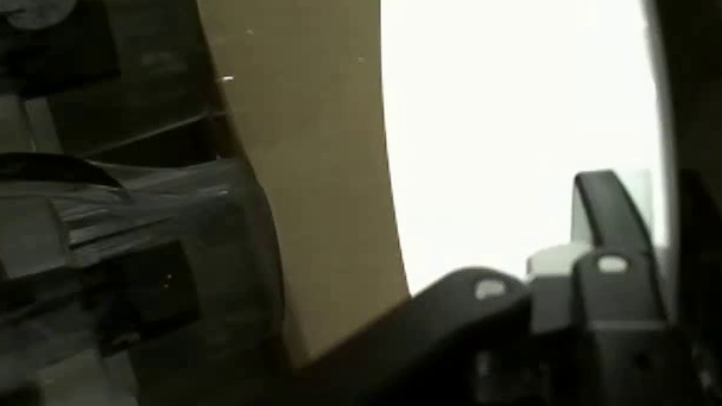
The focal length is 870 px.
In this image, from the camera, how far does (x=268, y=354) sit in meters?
0.683

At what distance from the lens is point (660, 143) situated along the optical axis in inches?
5.29

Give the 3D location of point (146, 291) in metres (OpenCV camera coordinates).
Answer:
(-0.137, 0.057, 0.601)

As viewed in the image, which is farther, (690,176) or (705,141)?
(705,141)

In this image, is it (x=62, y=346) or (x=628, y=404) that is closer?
(x=628, y=404)

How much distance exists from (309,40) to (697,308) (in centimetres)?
33.5

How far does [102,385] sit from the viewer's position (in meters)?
0.632

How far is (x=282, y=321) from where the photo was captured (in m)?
0.646

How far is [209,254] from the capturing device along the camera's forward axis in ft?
1.976

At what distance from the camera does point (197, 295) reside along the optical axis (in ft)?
2.000

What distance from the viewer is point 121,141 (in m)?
0.669

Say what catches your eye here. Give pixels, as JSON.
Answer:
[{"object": "plate", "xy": [512, 20]}]

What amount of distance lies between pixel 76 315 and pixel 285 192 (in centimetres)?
15.6

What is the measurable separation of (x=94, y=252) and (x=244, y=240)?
92 millimetres

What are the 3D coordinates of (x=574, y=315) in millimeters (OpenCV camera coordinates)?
(29, 15, 116)

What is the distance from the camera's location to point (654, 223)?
135 millimetres

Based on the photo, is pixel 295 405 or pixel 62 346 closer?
pixel 295 405

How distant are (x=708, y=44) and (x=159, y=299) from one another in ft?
1.586
